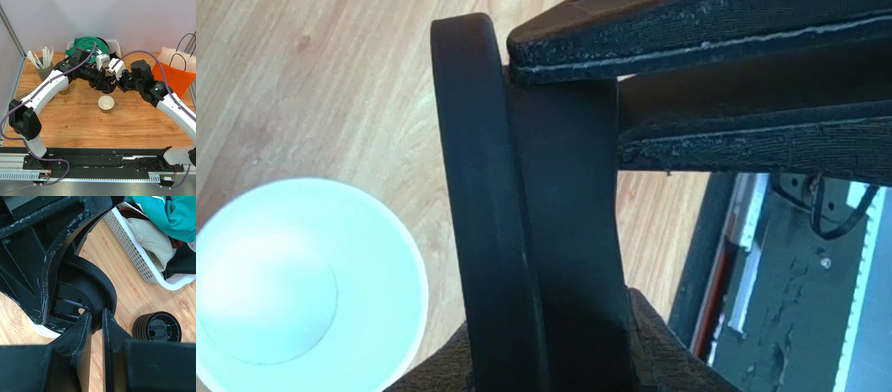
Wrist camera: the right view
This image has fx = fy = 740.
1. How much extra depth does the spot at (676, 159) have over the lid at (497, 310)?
approximately 2.2 cm
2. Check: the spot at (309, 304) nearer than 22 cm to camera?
no
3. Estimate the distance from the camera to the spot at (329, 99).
approximately 37.1 cm
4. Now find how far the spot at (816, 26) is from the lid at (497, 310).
approximately 5.0 cm
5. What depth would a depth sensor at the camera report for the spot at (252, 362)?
approximately 33.8 cm
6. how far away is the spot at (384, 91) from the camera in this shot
approximately 38.6 cm
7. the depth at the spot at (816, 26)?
approximately 8.6 cm
